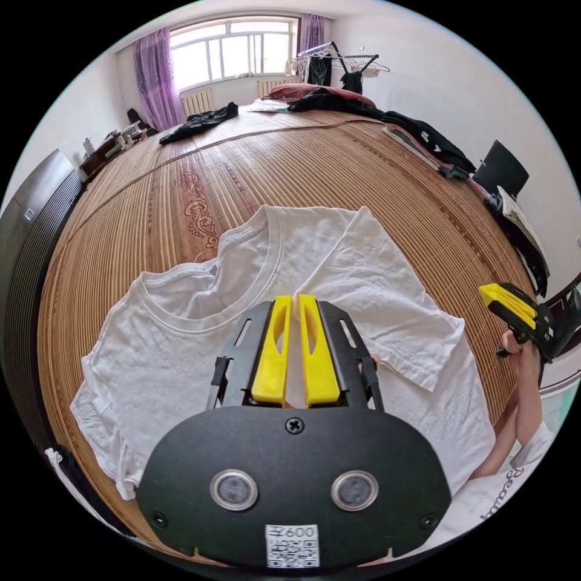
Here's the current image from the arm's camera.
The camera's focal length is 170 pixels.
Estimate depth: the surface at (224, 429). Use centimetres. The surface at (224, 429) has a depth from the camera of 4.3 cm.
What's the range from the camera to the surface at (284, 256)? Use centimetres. The surface at (284, 256) appears at a camera distance of 21.2 cm.
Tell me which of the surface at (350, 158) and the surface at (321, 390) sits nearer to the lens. Comparing the surface at (350, 158) with the surface at (321, 390), the nearer to the camera is the surface at (321, 390).
